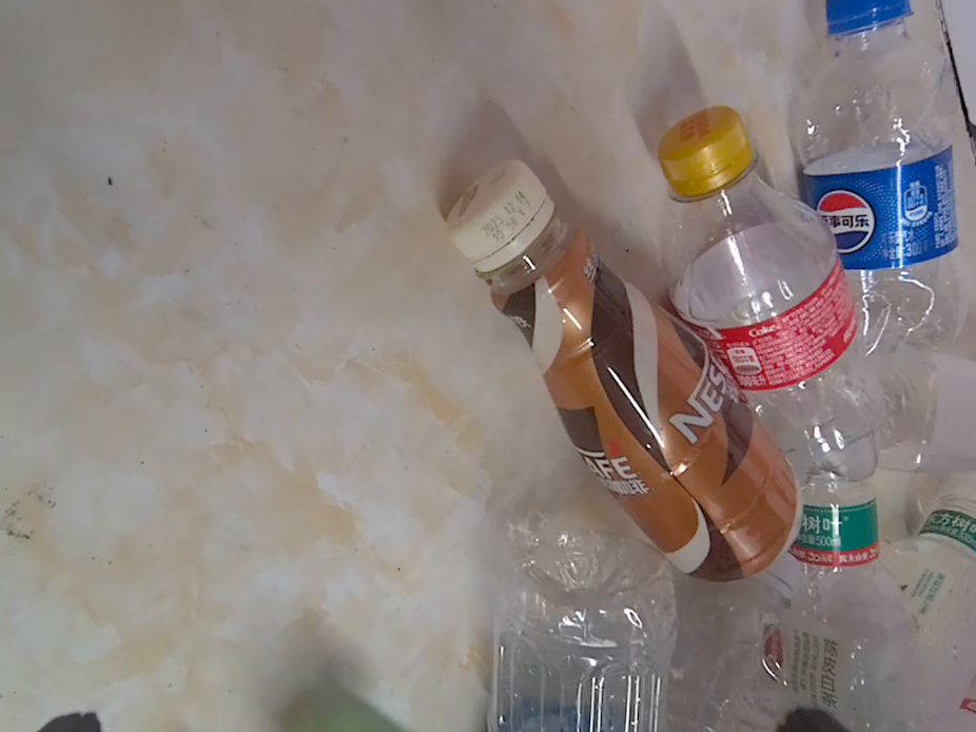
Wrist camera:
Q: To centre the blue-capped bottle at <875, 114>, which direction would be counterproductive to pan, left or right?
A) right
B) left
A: B) left
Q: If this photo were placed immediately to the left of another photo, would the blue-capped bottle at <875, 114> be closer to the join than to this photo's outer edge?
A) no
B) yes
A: B) yes
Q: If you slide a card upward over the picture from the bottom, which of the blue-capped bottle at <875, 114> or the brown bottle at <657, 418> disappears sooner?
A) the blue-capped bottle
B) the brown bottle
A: B) the brown bottle
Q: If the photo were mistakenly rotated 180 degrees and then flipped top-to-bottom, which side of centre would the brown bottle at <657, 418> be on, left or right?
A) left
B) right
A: A) left
